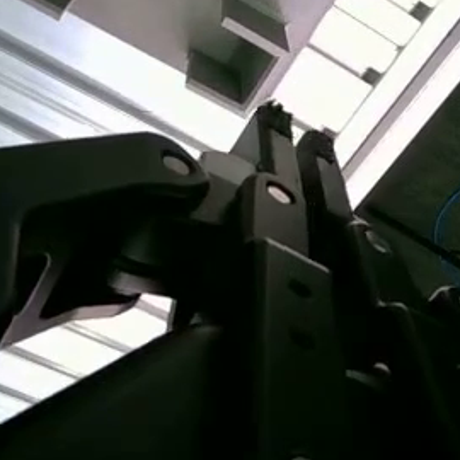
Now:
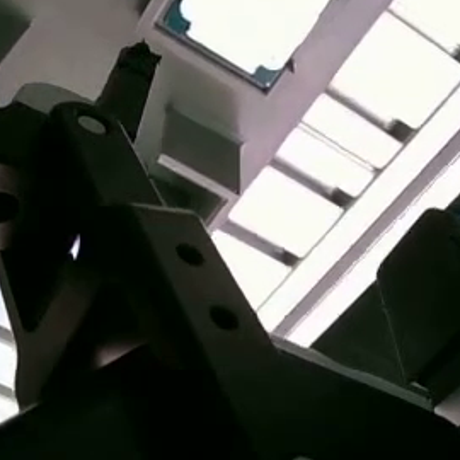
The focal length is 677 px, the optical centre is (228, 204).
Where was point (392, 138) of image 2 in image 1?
[412, 18]
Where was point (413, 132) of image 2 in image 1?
[429, 10]
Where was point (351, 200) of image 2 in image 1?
[379, 76]
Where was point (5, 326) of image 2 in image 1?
hidden
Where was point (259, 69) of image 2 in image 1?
out of view
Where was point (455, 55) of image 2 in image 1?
out of view
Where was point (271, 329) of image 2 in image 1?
hidden
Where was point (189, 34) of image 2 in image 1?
out of view
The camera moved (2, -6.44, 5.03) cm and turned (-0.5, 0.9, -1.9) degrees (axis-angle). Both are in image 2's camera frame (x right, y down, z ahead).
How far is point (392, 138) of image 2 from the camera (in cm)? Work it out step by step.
Same point in image 1: (412, 18)
Lens distortion: small
Without the rotation = (412, 18) rotated by (0.5, -0.9, 1.9) degrees = (407, 18)
Disparity in y = 18 − 138 = -120 px
Pixels from centre = 18 − 204 = -186 px
Depth = (focal length × move down − pixels from centre × move ahead) / disparity = (677 × (-6.44) − (-186) × 5.03) / (-120) = (-4359.88 − (-935.58)) / (-120) = -3424.3 / (-120) = 28.5 cm
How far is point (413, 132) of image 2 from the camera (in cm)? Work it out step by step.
Same point in image 1: (429, 10)
Lens distortion: small
Without the rotation = (429, 10) rotated by (0.5, -0.9, 1.9) degrees = (424, 11)
Disparity in y = 11 − 132 = -121 px
Pixels from centre = 11 − 204 = -193 px
Depth = (focal length × move down − pixels from centre × move ahead) / disparity = (677 × (-6.44) − (-193) × 5.03) / (-121) = (-4359.88 − (-970.79)) / (-121) = -3389.09 / (-121) = 28.0 cm
